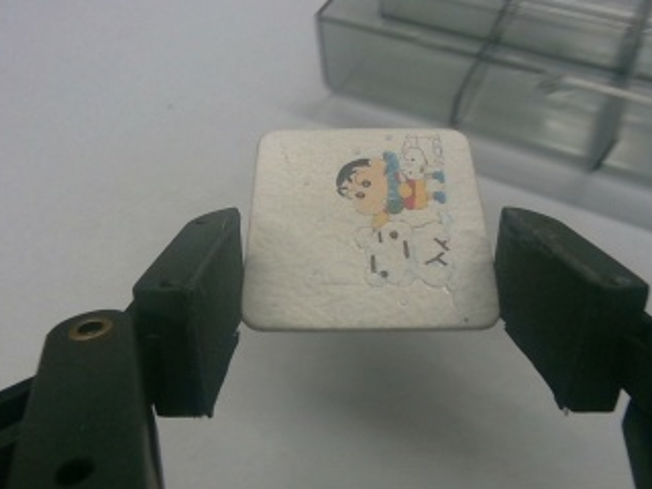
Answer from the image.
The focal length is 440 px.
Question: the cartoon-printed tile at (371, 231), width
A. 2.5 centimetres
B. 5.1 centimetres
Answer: B.

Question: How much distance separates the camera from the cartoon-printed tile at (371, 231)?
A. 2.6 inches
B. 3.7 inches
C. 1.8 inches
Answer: B.

